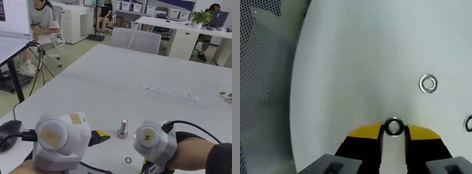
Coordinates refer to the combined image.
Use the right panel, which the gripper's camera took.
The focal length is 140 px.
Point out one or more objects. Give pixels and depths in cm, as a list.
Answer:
- washer (394, 127): 12.6 cm
- white table (371, 24): 14.3 cm

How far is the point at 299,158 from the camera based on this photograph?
15.0 cm

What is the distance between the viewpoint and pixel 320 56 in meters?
0.154

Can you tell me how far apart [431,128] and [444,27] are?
0.115 metres

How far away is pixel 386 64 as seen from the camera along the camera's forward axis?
0.441 feet

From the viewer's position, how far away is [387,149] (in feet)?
0.413

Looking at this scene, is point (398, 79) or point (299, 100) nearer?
point (398, 79)

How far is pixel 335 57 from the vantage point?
14.9 centimetres

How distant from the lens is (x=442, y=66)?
0.119 metres

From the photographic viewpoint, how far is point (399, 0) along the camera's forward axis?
0.453 ft

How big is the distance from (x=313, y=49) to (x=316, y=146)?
114mm

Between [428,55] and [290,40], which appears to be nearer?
[428,55]

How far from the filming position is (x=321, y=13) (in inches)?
6.39

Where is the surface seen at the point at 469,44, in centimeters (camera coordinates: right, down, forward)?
(13.0, -4.7, 11.2)

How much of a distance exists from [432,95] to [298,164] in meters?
0.185

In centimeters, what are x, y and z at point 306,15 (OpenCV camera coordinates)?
(-7.6, -9.6, 16.9)

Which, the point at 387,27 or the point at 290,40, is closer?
the point at 387,27

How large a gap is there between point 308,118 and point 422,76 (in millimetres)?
132
